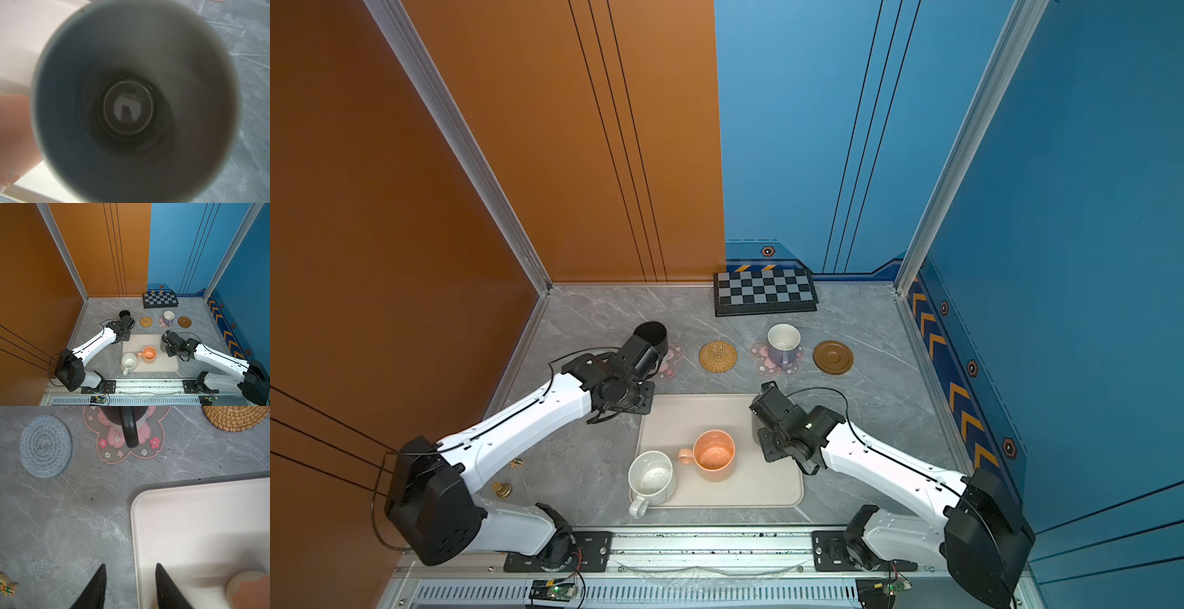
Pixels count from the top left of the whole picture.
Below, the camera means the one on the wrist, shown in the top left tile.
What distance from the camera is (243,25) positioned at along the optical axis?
16.6cm

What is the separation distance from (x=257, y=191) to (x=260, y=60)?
6.82 inches

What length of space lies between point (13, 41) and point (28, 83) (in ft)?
0.200

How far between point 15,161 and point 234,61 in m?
0.269

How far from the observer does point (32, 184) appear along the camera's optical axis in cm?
15.9

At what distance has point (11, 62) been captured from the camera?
0.150 metres

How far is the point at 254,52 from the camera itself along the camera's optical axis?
0.169 m

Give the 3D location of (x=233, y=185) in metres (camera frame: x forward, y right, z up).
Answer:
(0.177, 0.139, -0.112)

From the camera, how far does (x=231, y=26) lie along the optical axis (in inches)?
6.51

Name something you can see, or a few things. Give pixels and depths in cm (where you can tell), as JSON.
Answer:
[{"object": "grey cup", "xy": [135, 105]}, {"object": "peach cup", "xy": [3, 131], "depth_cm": 8.1}]

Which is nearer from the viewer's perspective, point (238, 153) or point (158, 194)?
point (158, 194)

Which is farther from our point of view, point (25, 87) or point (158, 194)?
point (25, 87)

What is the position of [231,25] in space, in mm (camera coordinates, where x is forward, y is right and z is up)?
(165, 132, 98)

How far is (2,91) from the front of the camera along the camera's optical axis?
0.151 metres

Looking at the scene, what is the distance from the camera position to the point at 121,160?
3.76 inches

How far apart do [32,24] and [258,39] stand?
1.037 ft

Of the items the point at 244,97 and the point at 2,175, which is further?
the point at 244,97

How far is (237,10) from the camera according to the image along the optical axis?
0.540 ft
